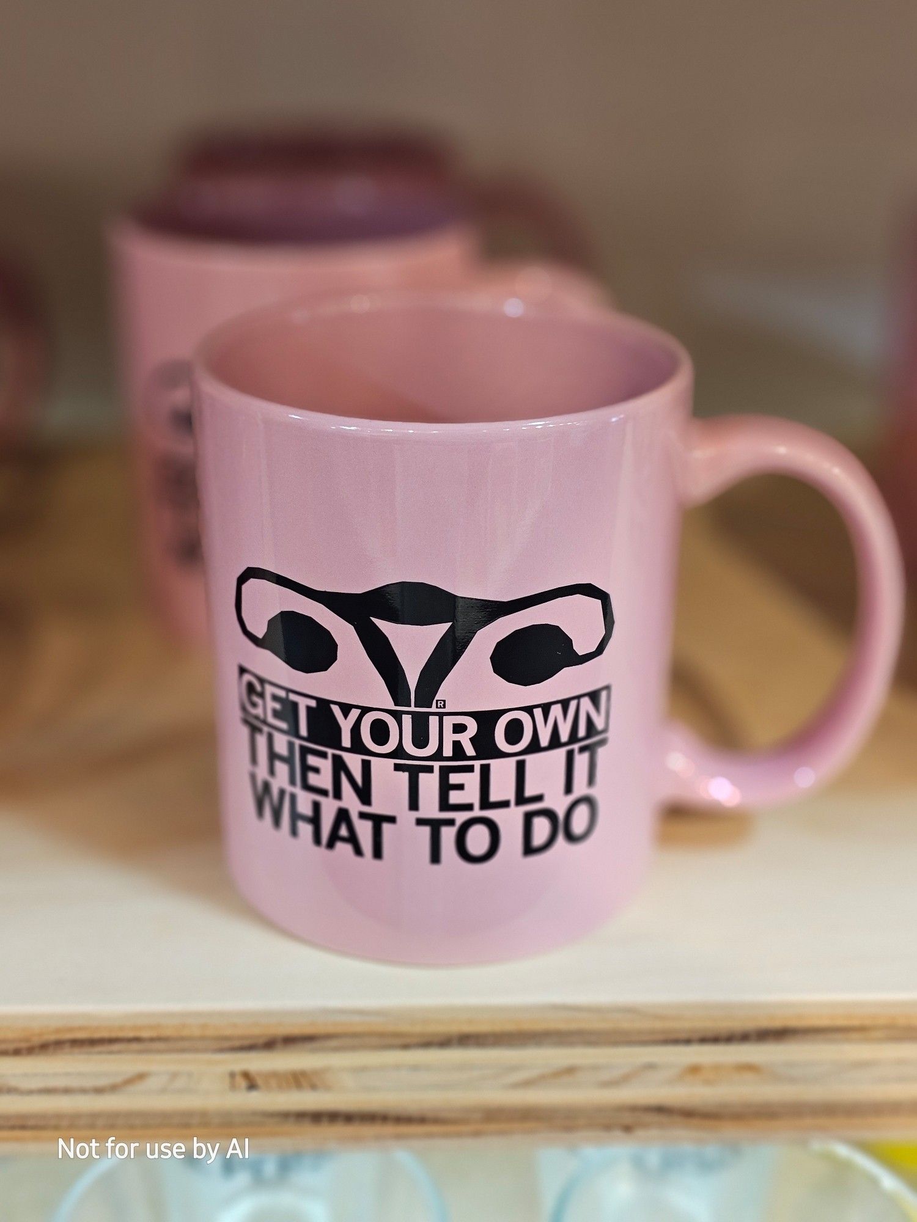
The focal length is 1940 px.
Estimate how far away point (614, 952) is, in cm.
31.4
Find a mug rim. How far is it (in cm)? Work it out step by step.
Pixel: (438, 302)
Opposite edges: (192, 357), (691, 360)
Size in pixels = sqrt((691 - 192)^2 + (360 - 357)^2) = 499 px
True size ≈ 8.2 cm
Distance = focal length * true size / size in pixels = 1940 * 8.2 / 499 = 31.9 cm
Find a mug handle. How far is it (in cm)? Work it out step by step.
Pixel: (872, 632)
Opposite edges: (780, 800), (809, 430)
Size in pixels = sqrt((809 - 780)^2 + (800 - 430)^2) = 371 px
True size ≈ 6.3 cm
Distance = focal length * true size / size in pixels = 1940 * 6.3 / 371 = 32.9 cm
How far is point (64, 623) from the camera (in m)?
0.411
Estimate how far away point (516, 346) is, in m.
0.341
